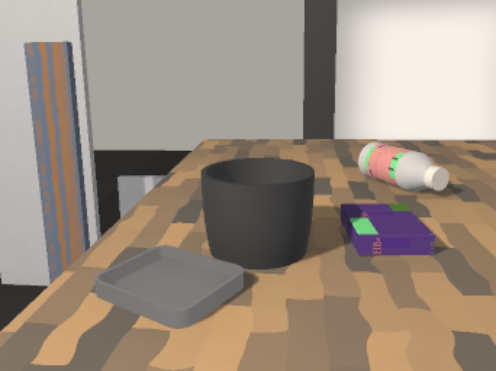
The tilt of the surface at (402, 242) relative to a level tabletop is 87 degrees.
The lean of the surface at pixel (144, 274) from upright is 88 degrees.
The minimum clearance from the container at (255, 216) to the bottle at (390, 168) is 208 millimetres.
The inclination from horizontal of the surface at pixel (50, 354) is 0 degrees.
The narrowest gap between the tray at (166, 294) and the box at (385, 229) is 121 millimetres.
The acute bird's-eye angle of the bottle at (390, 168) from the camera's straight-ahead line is 25 degrees.
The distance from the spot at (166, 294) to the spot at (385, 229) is 218 millimetres.
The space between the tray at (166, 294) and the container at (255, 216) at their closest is 16 millimetres.
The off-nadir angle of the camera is 74 degrees.
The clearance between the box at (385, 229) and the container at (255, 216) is 43 millimetres.
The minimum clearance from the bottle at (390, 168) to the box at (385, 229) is 89 millimetres.
